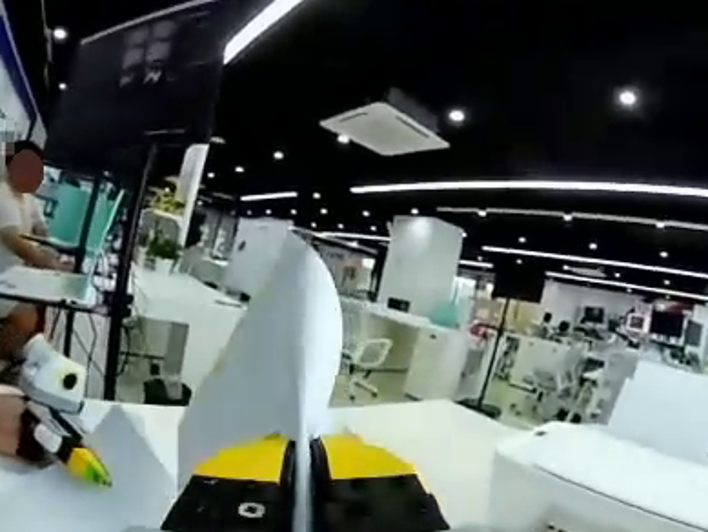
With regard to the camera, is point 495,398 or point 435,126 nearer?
point 435,126

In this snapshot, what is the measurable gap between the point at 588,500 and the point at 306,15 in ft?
9.876

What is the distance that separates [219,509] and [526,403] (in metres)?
5.072

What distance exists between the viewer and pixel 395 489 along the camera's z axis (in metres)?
0.082

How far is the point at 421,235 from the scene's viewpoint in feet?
18.217

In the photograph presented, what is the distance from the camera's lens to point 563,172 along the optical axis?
150.32 inches

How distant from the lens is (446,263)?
5.609 metres

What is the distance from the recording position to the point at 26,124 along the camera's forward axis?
3.422 meters

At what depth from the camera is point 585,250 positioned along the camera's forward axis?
5.366m

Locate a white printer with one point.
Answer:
(625, 505)

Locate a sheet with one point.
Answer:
(270, 350)

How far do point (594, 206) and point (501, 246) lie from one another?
1796 mm

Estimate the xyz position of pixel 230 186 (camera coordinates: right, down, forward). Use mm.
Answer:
(-1747, -1138, 5188)

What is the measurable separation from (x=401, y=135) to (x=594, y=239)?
394.5 centimetres

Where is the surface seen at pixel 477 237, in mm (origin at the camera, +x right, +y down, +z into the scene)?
(2013, -449, 5989)

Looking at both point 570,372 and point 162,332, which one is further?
point 570,372

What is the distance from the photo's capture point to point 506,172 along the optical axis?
14.061 feet

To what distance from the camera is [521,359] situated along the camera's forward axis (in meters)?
4.688

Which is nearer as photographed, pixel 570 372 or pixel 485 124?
pixel 485 124
